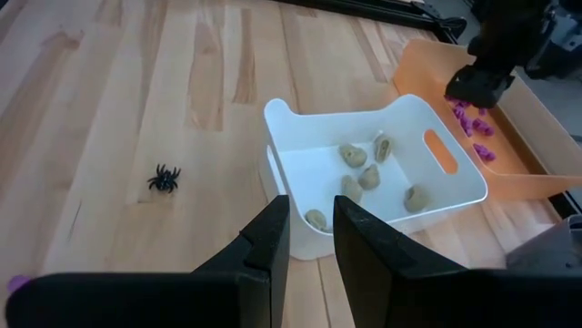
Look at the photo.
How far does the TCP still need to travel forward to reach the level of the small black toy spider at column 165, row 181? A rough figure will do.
about 17 cm

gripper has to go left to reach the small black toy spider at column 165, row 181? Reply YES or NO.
YES

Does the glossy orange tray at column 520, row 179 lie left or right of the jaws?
right

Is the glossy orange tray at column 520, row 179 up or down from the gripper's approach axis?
down

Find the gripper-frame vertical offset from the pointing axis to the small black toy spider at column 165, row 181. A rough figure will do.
6 cm down

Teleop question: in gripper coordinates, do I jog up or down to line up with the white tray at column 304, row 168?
down

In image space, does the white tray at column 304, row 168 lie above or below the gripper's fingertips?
above

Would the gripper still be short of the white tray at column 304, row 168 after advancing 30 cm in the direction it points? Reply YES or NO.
NO

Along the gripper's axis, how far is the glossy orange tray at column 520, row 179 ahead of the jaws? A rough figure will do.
about 20 cm

